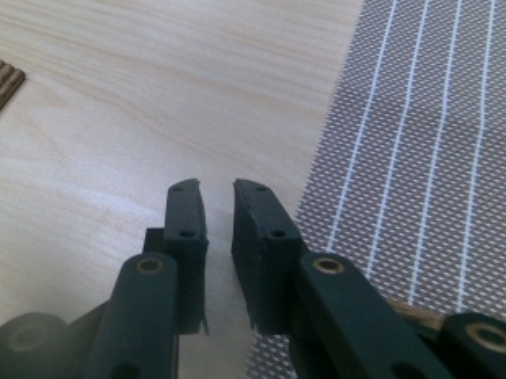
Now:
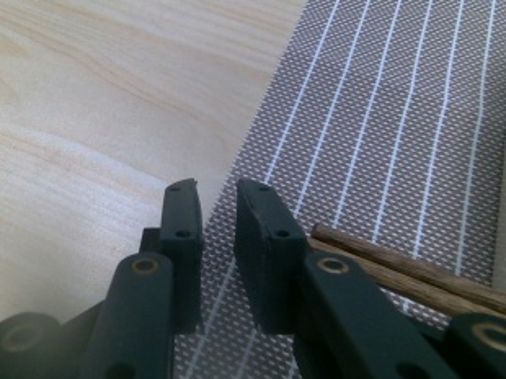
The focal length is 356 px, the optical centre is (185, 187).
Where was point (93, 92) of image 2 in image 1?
[139, 142]
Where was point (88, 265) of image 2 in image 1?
hidden
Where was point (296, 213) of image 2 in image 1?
[369, 271]
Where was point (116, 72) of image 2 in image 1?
[161, 119]
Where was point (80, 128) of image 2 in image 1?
[129, 183]
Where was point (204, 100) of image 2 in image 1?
[257, 146]
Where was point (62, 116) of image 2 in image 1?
[109, 171]
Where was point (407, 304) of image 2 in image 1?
out of view
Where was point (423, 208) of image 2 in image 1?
out of view
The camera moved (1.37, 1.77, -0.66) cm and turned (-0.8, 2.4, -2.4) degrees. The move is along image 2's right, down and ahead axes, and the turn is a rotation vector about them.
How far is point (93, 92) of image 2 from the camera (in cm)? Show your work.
Match in image 1: (139, 142)
Lens distortion: small
With the camera's turn undone = (139, 142) rotated by (0.8, -2.4, 2.4) degrees = (126, 134)
Parallax in y = 134 - 92 = 42 px
Pixels from centre = 134 - 187 = -53 px
Depth = (focal length · move down - pixels from centre · move ahead) / parallax = (356 · 1.77 - (-53) · (-0.66)) / 42 = (630.12 - 34.98) / 42 = 595.14 / 42 = 14.2 cm
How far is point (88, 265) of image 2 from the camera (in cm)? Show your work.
Match in image 1: hidden, so can't triangulate
Estimated depth ≈ 11.0 cm
